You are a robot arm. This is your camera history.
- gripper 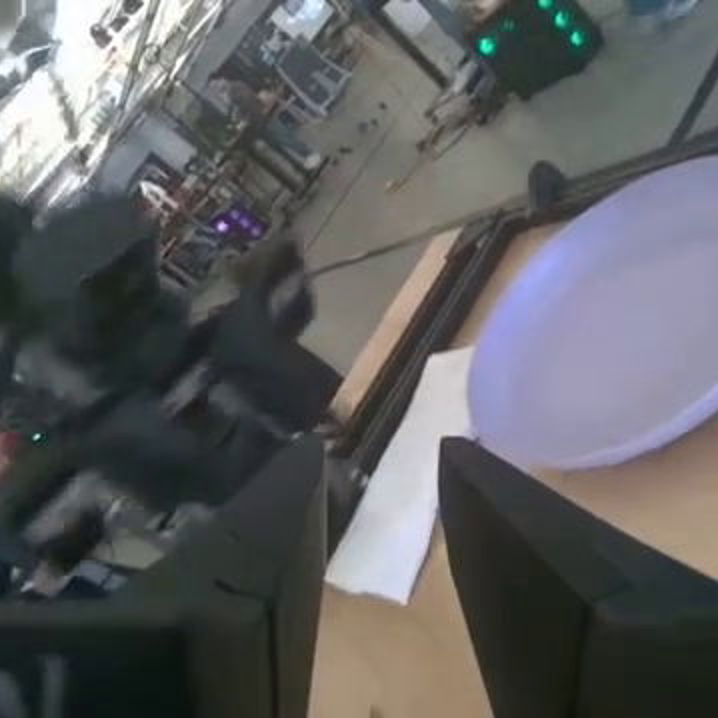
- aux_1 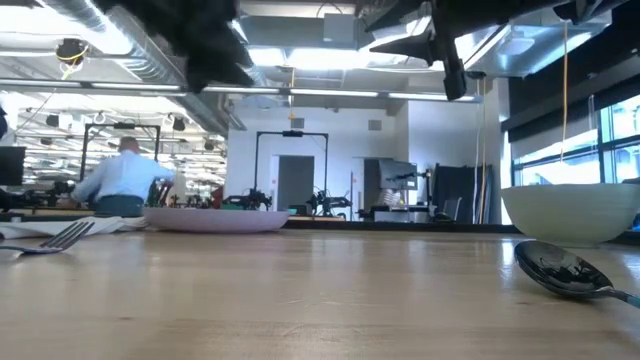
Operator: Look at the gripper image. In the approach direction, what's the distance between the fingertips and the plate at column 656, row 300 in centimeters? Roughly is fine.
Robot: 35
